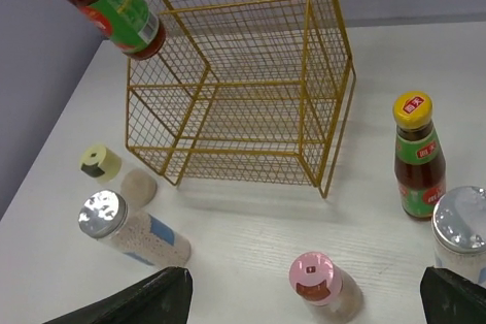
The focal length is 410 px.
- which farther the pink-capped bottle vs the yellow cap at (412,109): the pink-capped bottle
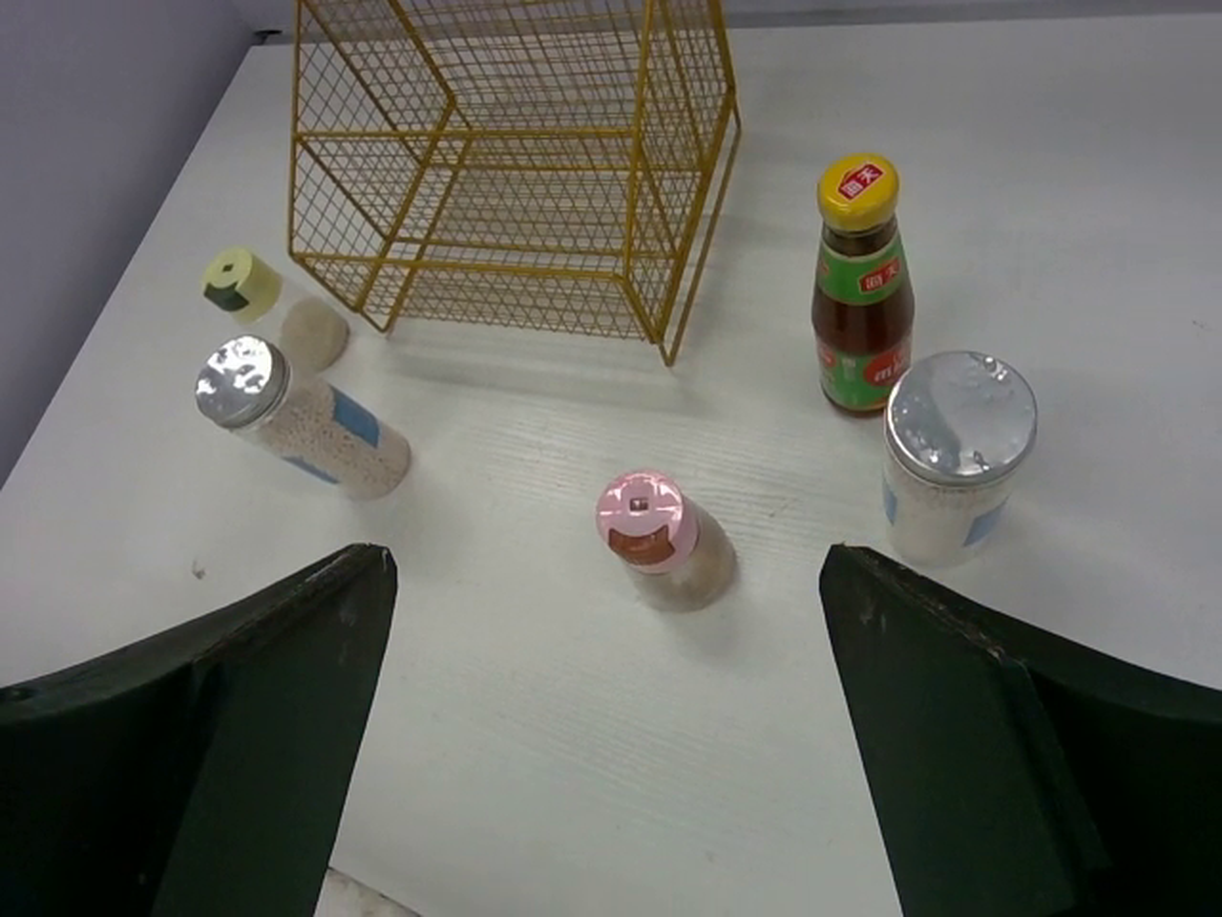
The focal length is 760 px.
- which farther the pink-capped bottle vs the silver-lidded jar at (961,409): the pink-capped bottle
